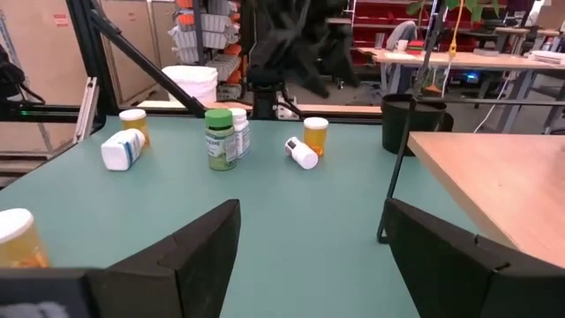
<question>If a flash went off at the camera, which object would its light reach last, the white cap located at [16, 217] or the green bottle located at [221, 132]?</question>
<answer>the green bottle</answer>
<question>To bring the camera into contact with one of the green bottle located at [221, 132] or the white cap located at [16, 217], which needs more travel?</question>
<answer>the green bottle</answer>
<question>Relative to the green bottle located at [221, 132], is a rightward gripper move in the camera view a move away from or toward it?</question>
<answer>away from</answer>
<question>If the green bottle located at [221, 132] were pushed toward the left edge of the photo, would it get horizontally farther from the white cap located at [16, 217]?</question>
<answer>no</answer>
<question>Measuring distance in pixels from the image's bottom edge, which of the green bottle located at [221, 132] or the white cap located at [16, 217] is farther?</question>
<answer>the green bottle</answer>
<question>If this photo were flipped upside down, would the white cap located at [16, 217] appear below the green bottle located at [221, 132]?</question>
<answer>no</answer>
